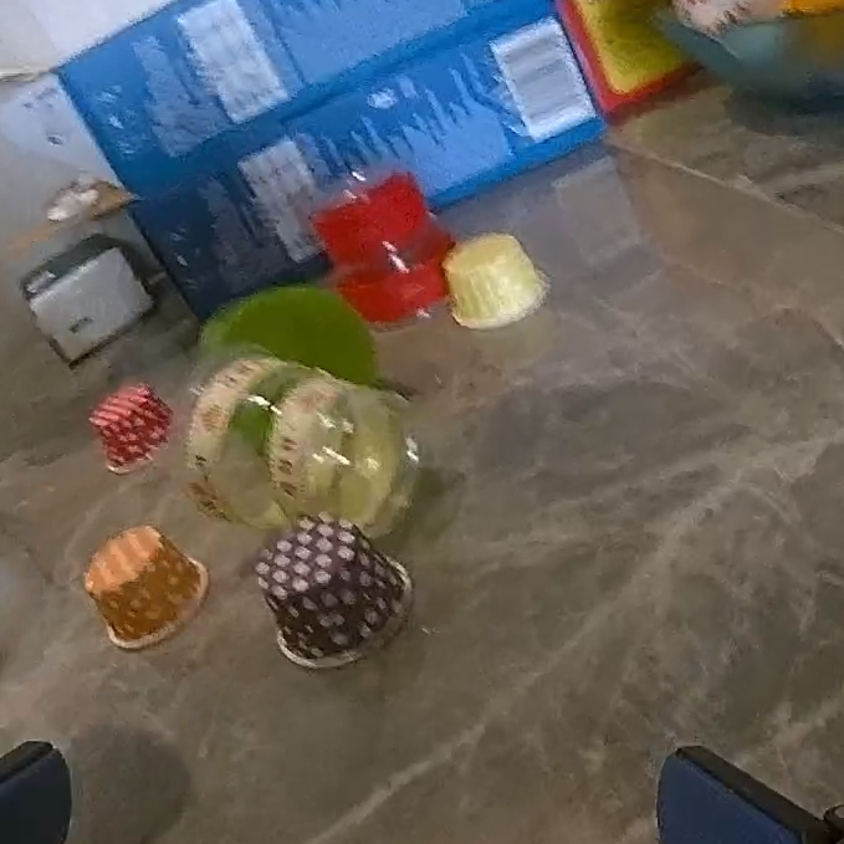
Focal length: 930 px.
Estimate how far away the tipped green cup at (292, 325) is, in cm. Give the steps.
Physical size ≈ 7.2 cm
Edge pixels: (217, 312), (374, 340)
Size in the image = √((374 - 217)² + (340 - 312)²) = 159 px
Depth = focal length × physical size / size in the image = 930 × 7.2 / 159 = 42.1 cm
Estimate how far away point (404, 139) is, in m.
0.570
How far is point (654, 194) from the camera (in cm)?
47.6
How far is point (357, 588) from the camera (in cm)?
30.2
